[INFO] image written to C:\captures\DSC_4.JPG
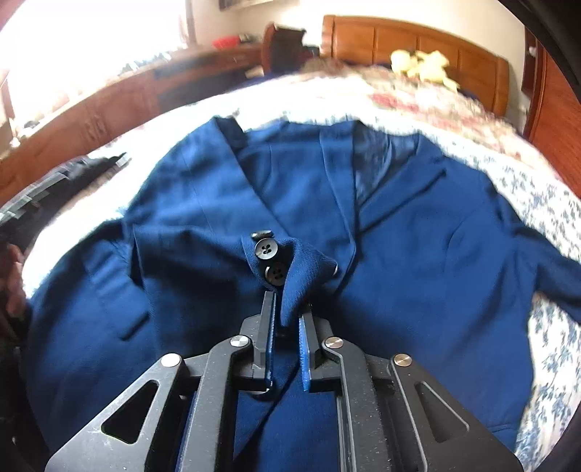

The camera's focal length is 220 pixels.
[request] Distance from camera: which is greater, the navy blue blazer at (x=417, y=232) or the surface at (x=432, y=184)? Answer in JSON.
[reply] {"value": "surface at (x=432, y=184)"}
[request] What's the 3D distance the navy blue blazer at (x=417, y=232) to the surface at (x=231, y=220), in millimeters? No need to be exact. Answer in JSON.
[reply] {"value_mm": 191}
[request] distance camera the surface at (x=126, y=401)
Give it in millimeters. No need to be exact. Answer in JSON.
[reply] {"value_mm": 40}
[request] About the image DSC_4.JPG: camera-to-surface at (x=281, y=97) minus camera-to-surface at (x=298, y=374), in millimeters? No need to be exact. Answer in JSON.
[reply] {"value_mm": 502}
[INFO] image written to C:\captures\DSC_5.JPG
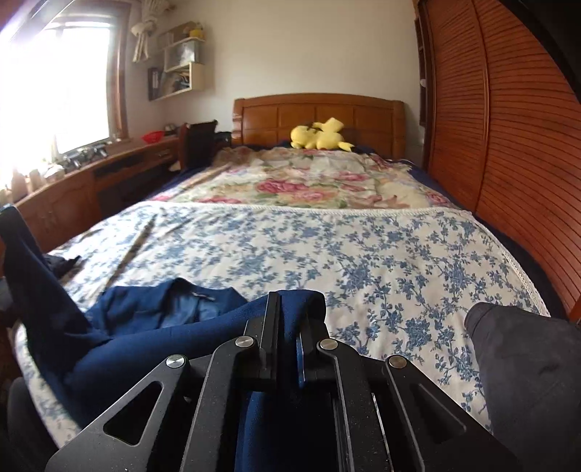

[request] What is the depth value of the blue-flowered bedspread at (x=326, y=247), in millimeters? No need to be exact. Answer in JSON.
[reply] {"value_mm": 539}
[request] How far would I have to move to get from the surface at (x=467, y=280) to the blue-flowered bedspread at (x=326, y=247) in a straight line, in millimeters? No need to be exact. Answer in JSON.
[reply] {"value_mm": 351}
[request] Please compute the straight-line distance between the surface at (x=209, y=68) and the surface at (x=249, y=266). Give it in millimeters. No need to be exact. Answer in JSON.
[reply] {"value_mm": 2197}
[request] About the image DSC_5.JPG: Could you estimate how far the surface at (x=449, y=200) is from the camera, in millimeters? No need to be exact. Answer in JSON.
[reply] {"value_mm": 679}
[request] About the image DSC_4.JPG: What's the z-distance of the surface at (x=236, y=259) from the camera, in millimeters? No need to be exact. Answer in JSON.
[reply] {"value_mm": 143}
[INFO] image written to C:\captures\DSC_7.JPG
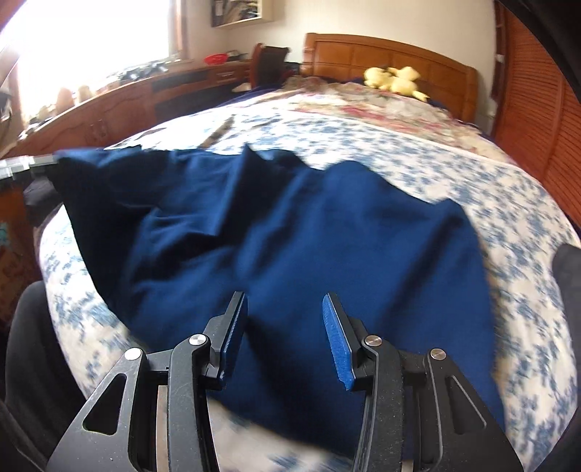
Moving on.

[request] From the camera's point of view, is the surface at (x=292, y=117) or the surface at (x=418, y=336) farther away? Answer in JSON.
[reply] {"value": "surface at (x=292, y=117)"}
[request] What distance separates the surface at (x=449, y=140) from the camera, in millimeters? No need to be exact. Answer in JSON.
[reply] {"value_mm": 641}
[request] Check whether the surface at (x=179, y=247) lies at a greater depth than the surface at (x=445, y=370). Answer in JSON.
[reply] {"value": true}
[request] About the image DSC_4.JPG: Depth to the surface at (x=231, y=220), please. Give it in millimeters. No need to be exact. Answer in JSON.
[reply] {"value_mm": 211}
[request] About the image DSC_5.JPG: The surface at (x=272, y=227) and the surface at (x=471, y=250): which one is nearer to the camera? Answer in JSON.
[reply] {"value": "surface at (x=471, y=250)"}
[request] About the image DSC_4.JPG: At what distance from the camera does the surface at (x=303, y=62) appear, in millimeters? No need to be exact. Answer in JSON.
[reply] {"value_mm": 1168}
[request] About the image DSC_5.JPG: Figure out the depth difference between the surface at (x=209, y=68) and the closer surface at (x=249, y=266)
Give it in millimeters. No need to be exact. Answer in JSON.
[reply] {"value_mm": 1138}
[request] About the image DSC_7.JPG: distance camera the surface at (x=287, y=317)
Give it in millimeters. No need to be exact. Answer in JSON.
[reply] {"value_mm": 149}
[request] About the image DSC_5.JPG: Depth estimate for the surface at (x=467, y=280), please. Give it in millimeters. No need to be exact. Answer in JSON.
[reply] {"value_mm": 353}
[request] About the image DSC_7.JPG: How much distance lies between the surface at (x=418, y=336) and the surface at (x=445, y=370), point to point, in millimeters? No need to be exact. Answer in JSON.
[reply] {"value_mm": 102}
